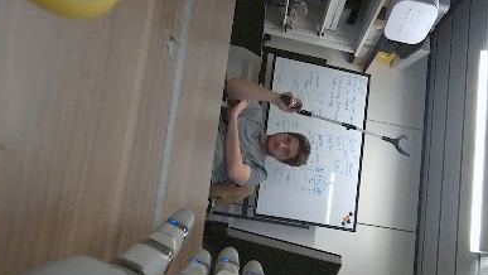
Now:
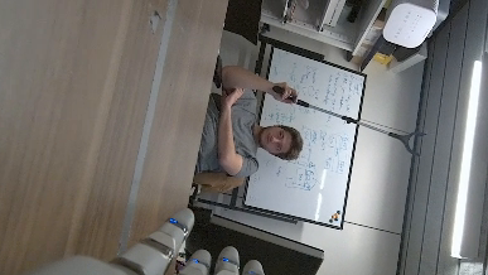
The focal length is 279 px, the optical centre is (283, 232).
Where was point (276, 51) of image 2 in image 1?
[279, 59]
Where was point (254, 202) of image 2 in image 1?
[265, 210]
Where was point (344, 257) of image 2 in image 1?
[360, 260]
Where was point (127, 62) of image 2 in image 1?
[148, 89]
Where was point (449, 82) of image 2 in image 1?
[455, 75]
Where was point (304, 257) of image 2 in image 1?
[321, 264]
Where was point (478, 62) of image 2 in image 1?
[484, 51]
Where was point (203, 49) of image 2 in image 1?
[213, 67]
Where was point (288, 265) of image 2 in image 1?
[305, 273]
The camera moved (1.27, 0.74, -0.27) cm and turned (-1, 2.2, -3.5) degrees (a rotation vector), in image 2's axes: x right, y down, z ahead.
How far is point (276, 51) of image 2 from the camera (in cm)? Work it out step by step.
Match in image 1: (279, 59)
Lens distortion: small, but non-square pixels can throw off triangulation
Estimated depth ~ 214.0 cm
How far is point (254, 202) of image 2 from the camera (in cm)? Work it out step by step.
Match in image 1: (265, 210)
Lens distortion: small
Without the rotation = (265, 210) rotated by (1, -2.2, 3.5) degrees = (256, 204)
Parallax in x = 256 - 254 = 2 px, too small to triangulate
Estimated depth ~ 208.7 cm
